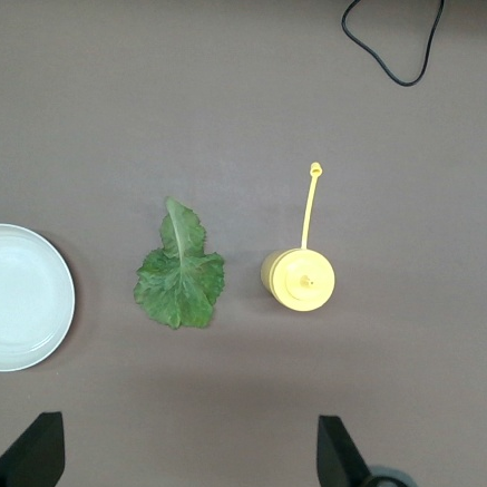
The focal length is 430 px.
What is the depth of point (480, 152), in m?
0.583
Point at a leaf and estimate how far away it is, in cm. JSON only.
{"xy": [179, 286], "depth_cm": 57.9}
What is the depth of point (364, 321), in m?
0.594
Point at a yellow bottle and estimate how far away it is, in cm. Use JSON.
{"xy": [299, 275], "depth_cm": 41.9}
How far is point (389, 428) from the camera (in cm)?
60.0
